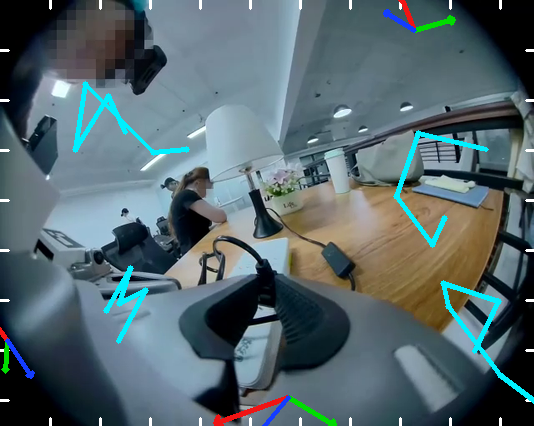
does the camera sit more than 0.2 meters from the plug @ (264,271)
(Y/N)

N.

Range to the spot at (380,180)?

About 0.39 meters.

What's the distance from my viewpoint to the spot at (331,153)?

About 0.47 meters.

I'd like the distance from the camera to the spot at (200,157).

About 3.96 meters.

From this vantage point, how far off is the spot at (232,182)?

About 4.10 meters.

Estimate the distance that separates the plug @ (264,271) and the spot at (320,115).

About 5.81 meters.

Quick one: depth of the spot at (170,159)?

About 3.96 meters.

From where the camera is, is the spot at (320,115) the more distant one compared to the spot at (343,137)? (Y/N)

N.

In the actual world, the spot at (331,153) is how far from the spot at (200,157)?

About 4.70 meters.

